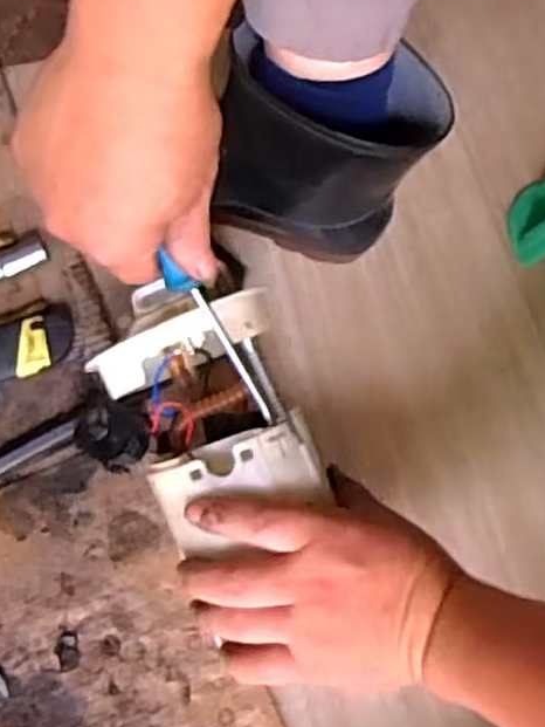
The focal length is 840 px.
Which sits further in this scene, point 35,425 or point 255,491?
point 35,425

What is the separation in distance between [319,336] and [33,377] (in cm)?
20.6

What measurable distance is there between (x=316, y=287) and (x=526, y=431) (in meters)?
0.179

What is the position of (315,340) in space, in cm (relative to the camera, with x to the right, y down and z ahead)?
(3.0, -1.7, 61.5)

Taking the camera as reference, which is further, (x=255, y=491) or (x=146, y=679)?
(x=146, y=679)

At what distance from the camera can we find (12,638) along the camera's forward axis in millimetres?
530

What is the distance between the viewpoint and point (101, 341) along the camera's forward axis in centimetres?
58.6

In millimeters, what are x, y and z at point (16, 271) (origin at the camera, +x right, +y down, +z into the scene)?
(-180, -65, 574)

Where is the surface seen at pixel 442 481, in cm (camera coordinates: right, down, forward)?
(11.5, 8.0, 60.2)

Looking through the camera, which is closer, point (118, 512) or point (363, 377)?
point (118, 512)

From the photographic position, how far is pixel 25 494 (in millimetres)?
550

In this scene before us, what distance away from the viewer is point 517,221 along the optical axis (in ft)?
2.185

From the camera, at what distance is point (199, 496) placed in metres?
0.465

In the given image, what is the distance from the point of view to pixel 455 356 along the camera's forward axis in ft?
2.082

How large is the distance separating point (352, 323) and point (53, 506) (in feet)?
0.817

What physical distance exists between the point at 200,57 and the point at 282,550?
258mm

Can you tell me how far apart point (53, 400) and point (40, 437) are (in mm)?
26

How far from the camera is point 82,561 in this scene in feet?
1.789

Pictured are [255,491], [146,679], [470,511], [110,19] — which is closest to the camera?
[110,19]

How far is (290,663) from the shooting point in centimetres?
45.0

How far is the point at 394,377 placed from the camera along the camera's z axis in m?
0.619

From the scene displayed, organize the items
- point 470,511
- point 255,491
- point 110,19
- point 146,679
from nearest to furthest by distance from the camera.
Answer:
1. point 110,19
2. point 255,491
3. point 146,679
4. point 470,511

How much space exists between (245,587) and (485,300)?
0.315 metres
